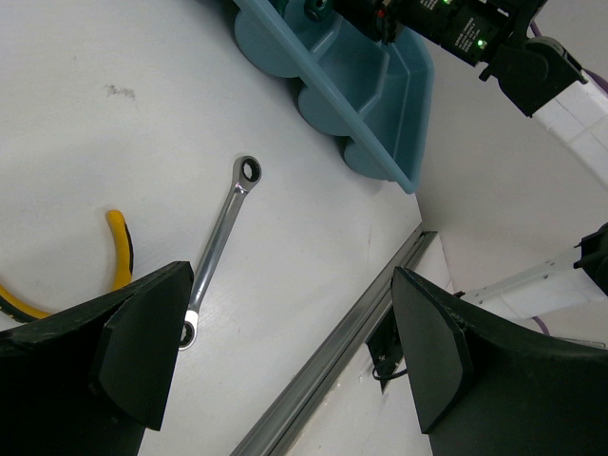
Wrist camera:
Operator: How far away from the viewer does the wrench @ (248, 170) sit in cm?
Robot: ~45.5 cm
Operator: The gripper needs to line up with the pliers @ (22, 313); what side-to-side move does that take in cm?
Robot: Left 19.6 cm
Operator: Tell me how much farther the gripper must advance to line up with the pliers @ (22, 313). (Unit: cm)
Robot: ~3.9 cm
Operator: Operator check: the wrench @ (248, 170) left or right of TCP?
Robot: Left
